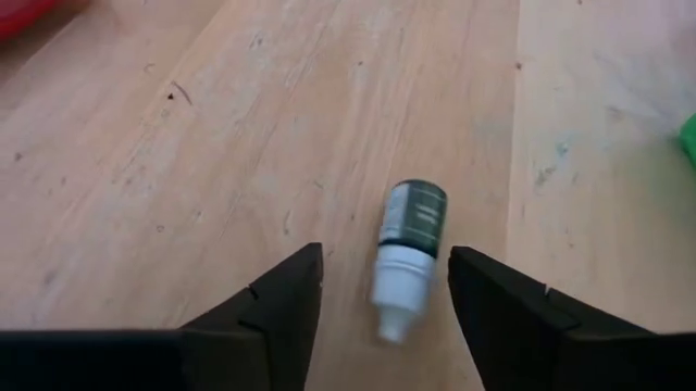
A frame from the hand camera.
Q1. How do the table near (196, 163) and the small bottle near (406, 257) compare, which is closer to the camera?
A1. the small bottle

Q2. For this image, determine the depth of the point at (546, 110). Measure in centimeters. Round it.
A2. 16 cm

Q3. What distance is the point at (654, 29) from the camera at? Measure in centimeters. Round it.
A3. 21 cm

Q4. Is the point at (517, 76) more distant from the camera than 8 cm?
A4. yes

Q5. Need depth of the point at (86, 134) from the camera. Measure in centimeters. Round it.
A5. 12 cm

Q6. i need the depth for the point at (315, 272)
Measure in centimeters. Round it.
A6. 9 cm

